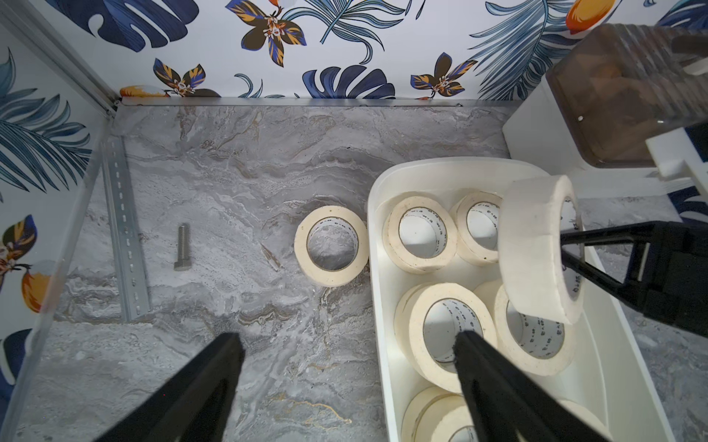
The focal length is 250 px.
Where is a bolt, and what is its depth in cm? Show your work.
Position in the image: (183, 264)
Edge pixels: (182, 270), (187, 224)
Size in pixels = √((187 - 182)² + (270 - 224)²) = 46 px
Actual size ≈ 7.2 cm
Distance = focal length · actual size / size in pixels = 250 · 7.2 / 46 = 39.1 cm
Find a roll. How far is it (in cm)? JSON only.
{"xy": [539, 206], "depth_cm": 20.2}
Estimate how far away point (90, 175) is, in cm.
41.3
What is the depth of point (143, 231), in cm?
38.9
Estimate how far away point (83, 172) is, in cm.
41.3
